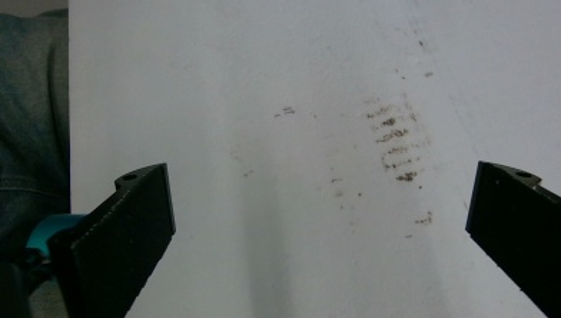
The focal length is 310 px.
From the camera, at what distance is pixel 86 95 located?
0.780ft

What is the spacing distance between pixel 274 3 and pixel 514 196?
0.253 meters

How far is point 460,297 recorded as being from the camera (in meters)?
0.205

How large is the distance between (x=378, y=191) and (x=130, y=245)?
0.183m

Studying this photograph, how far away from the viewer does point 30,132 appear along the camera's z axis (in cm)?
30.6

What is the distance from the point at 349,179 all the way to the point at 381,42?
0.128m

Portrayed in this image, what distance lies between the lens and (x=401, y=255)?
21.1cm

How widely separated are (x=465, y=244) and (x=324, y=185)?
0.107 meters

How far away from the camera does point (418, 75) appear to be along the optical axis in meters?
0.257

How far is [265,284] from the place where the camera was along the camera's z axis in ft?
0.662

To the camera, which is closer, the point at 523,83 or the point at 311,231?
the point at 311,231

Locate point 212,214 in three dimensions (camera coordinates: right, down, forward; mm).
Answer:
(-46, 38, 214)

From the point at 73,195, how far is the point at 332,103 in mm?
198

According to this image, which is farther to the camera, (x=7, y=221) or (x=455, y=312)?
(x=7, y=221)

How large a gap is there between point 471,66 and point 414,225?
0.152 metres

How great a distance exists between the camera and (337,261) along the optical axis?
0.683ft

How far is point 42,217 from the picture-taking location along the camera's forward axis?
305 mm

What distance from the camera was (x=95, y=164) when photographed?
0.221 meters

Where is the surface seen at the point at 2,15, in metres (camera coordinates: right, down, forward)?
(-0.299, -0.155, 0.335)

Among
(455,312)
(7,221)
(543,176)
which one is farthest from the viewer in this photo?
(7,221)

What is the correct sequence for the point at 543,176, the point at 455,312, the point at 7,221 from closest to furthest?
the point at 455,312 → the point at 543,176 → the point at 7,221

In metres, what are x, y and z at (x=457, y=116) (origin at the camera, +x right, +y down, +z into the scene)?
(0.143, -0.034, 0.247)

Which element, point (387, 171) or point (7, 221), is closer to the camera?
point (387, 171)
